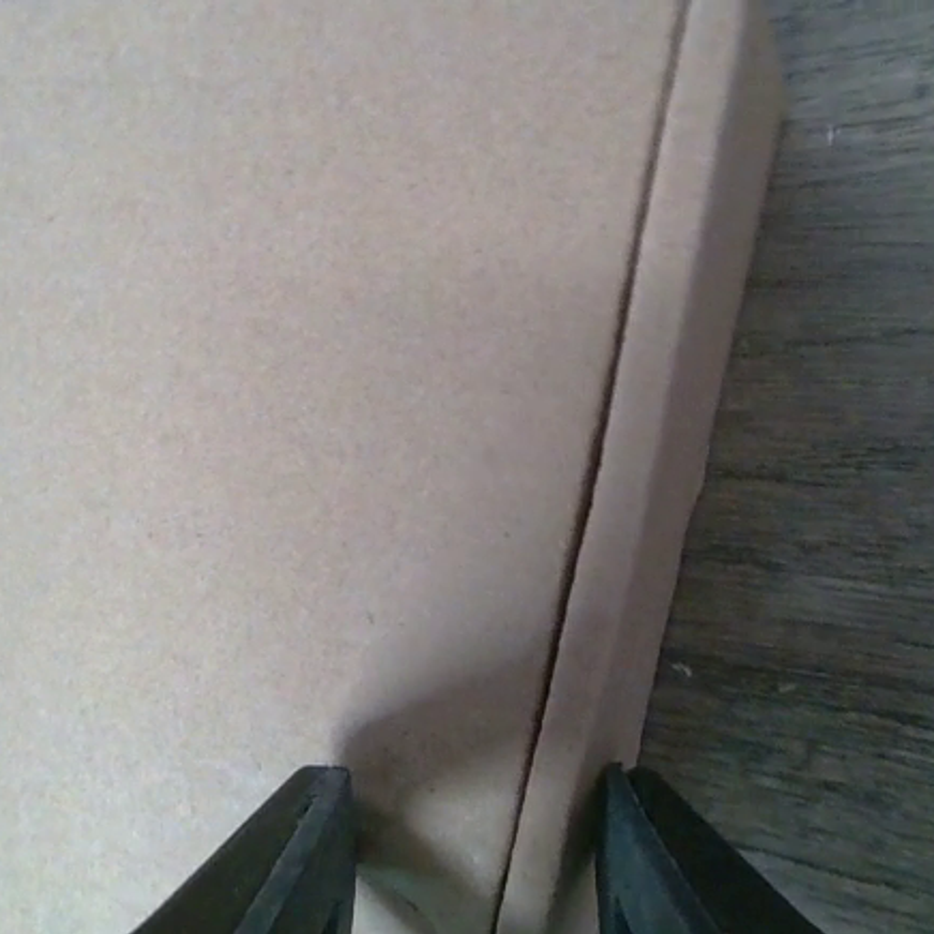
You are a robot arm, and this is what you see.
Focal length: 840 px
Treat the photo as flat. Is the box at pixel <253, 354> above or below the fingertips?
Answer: Above.
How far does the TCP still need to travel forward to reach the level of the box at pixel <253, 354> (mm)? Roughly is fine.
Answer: Roughly 39 millimetres.
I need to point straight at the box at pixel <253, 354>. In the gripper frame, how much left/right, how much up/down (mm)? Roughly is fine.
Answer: 30 millimetres to the left, 43 millimetres up.
